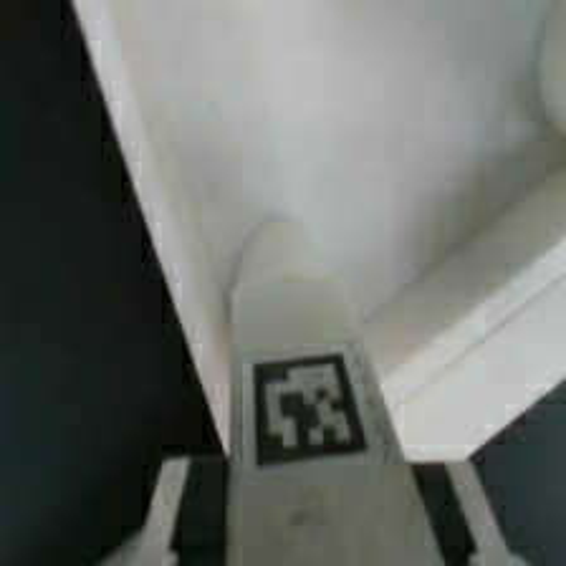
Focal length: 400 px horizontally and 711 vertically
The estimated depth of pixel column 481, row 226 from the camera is 14.8 centimeters.
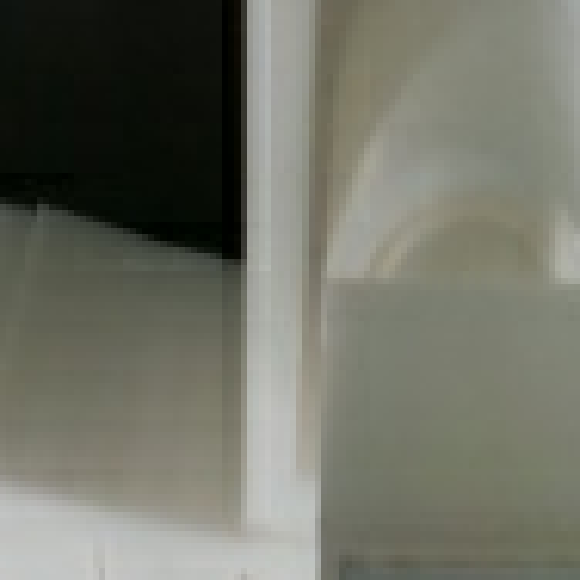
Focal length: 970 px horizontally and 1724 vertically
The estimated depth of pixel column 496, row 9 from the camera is 11.7 centimeters.
